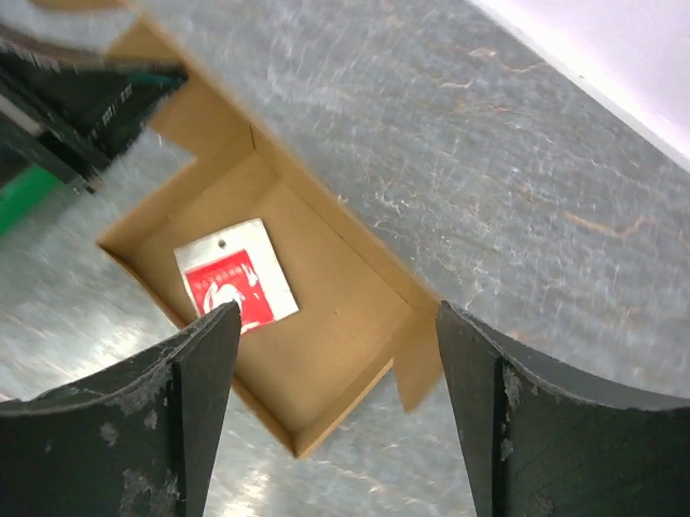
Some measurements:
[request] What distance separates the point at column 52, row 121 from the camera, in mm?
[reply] Its depth is about 224 millimetres.
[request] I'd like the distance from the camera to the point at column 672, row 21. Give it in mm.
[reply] The point at column 672, row 21 sits about 464 millimetres away.
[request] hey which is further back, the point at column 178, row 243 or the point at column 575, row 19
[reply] The point at column 575, row 19 is more distant.
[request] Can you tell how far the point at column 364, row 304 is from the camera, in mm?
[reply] Approximately 447 millimetres.
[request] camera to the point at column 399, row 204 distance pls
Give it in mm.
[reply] Close to 479 millimetres.
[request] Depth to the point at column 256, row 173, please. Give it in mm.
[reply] Depth: 455 millimetres.
